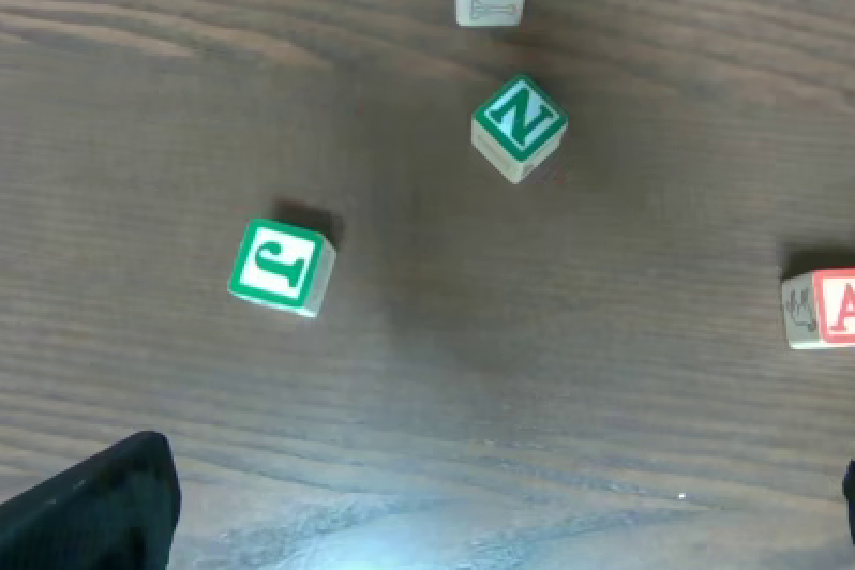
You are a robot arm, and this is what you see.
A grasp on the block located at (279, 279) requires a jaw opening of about 3.4cm.
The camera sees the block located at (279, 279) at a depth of 26.4cm.
